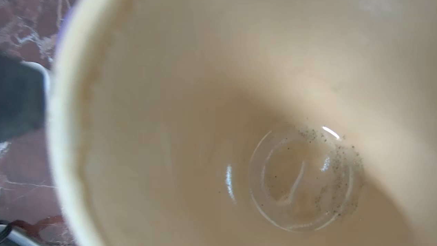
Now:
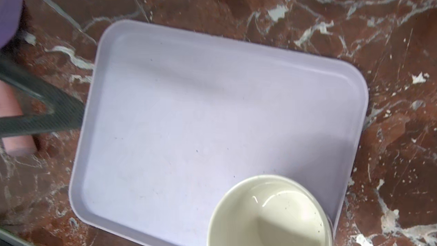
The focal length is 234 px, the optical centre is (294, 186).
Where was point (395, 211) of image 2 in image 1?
out of view
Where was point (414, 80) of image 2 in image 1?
out of view
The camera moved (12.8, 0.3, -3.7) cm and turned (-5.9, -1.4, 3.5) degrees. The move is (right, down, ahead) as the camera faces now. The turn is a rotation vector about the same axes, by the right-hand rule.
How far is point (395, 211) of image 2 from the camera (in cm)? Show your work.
Same point in image 1: out of view, so can't triangulate
Depth ≈ 22.5 cm
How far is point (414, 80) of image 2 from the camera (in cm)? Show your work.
Same point in image 1: out of view, so can't triangulate
Depth ≈ 22.3 cm
